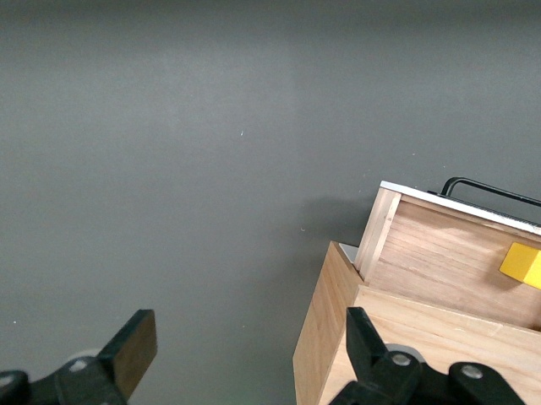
Question: Depth difference? pixel <406, 163> vs. the cabinet near <330, 338>.
Answer: Around 125 millimeters.

Question: what depth is pixel <122, 32> at
Answer: Around 543 millimeters.

Question: More than 320 millimeters between the camera and pixel <401, 244>? Return a boolean.
Answer: True

Question: Which is nearest the camera out of pixel <500, 32> and pixel <387, 365>?
Answer: Pixel <387, 365>.

Question: Which is closer to the camera if you compare pixel <376, 243> and pixel <108, 179>?
Answer: Pixel <376, 243>.

Question: Can you estimate how far pixel <108, 179> is from pixel <500, 32>?
Answer: Around 721 millimeters.

Question: Tell me how far it is between pixel <122, 32> and the cabinet near <330, 338>.
Answer: Around 589 millimeters.

Question: Estimate the distance that separates pixel <376, 243> and pixel <406, 163>.
Answer: Around 228 millimeters.

